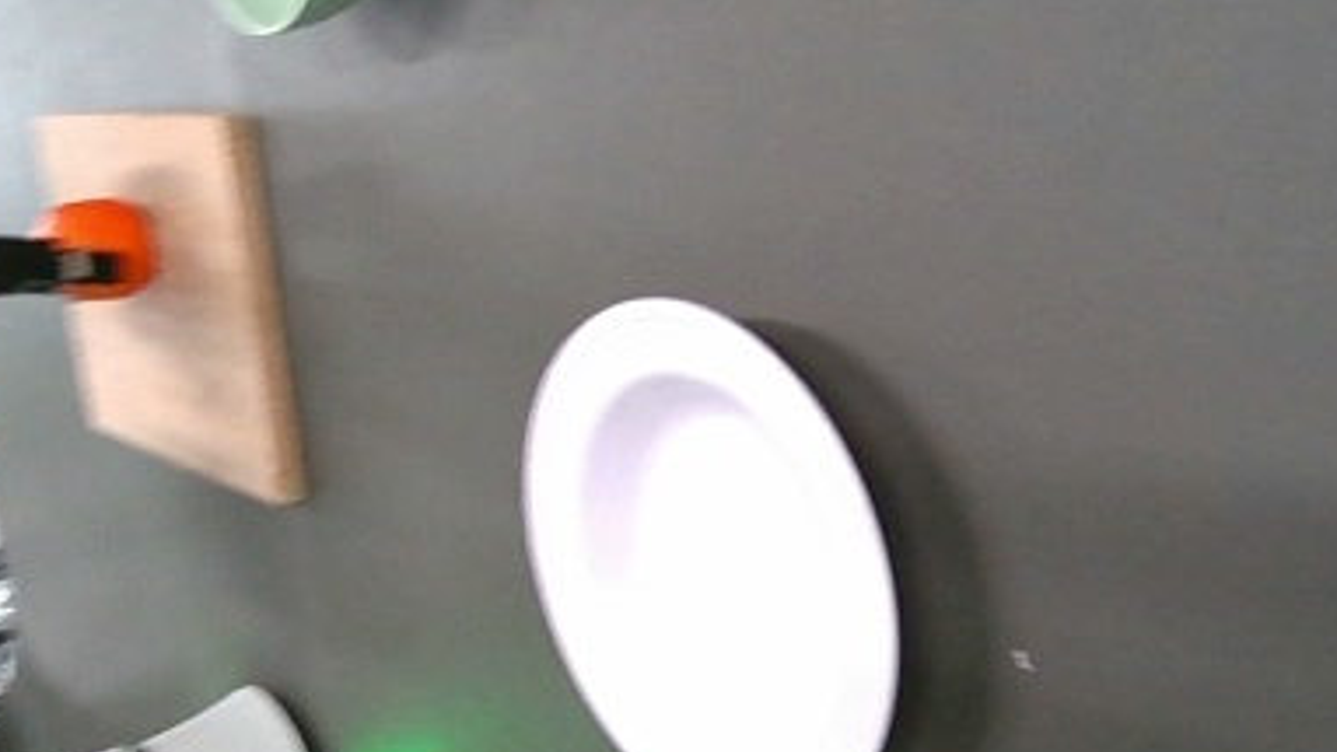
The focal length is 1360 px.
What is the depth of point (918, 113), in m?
0.451
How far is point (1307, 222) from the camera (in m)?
0.367
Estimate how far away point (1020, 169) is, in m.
0.428
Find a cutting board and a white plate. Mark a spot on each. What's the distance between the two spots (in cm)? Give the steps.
Cutting board: pixel (183, 362), depth ≈ 91.3 cm
White plate: pixel (701, 529), depth ≈ 56.5 cm
Offset in the image plane ≈ 40.4 cm
Depth offset = 91.3 − 56.5 = 34.8 cm
Distance = √(offset in the image plane² + depth offset²) = √(40.4² + 34.8²) = 53.3 cm
